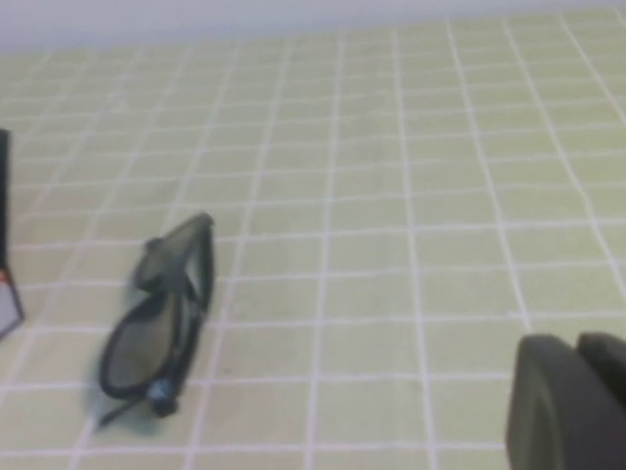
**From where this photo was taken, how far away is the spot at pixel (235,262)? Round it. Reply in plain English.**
I'd estimate 44 cm.

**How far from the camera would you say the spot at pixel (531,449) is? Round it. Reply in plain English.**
Roughly 11 cm from the viewpoint.

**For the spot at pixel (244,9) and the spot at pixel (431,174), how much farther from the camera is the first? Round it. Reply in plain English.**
It's 25 cm deeper.

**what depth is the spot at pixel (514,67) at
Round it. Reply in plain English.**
About 63 cm from the camera.

